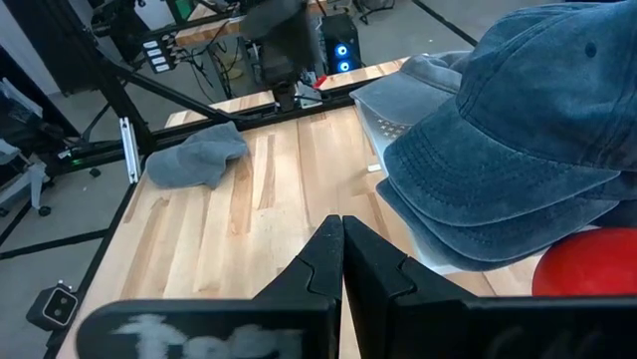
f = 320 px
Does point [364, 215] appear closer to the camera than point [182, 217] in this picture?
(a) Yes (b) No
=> (a)
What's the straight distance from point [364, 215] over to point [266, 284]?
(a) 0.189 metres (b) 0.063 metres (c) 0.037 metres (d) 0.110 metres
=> (a)
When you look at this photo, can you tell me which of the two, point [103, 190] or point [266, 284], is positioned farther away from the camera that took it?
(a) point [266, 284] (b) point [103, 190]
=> (b)
